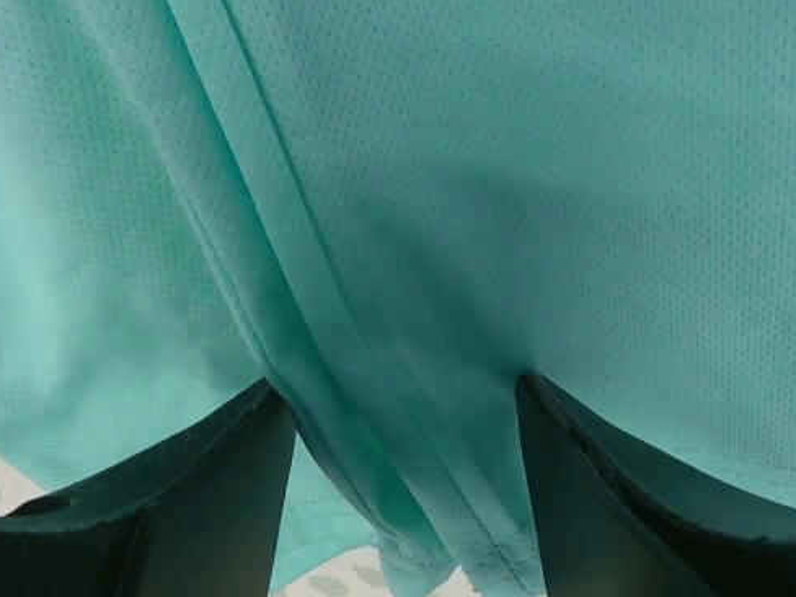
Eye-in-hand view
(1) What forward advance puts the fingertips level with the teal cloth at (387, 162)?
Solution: Approximately 0.8 cm.
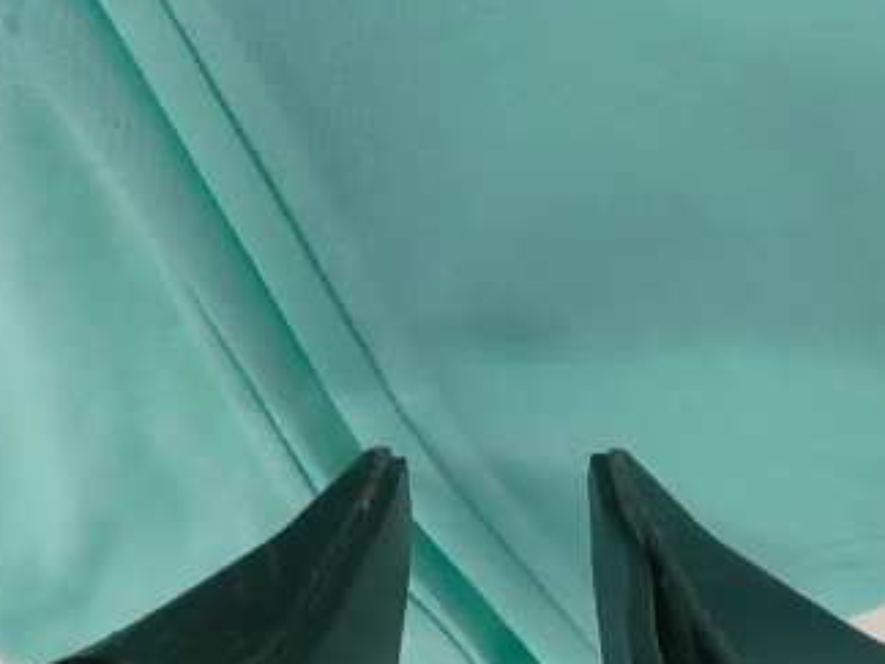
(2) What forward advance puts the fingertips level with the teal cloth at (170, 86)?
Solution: Approximately 4.4 cm.
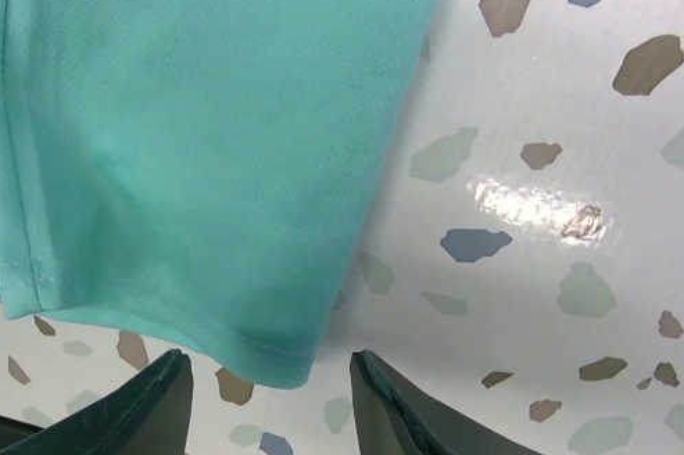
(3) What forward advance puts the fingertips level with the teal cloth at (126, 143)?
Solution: Approximately 6.1 cm.
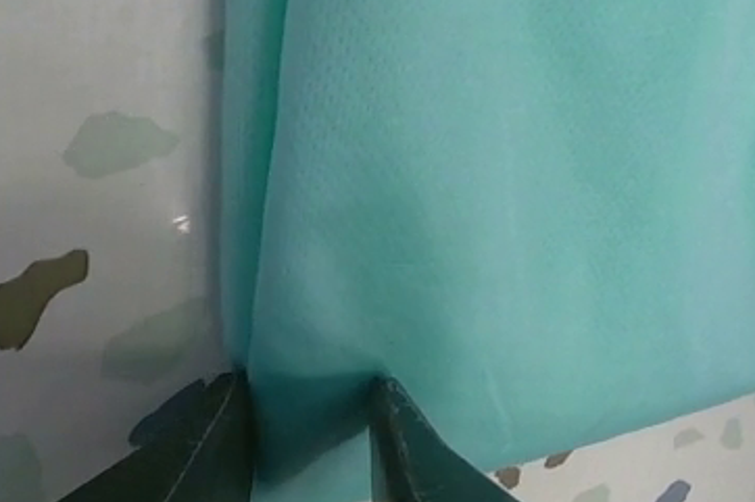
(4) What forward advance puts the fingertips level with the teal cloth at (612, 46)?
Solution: Approximately 6.4 cm.
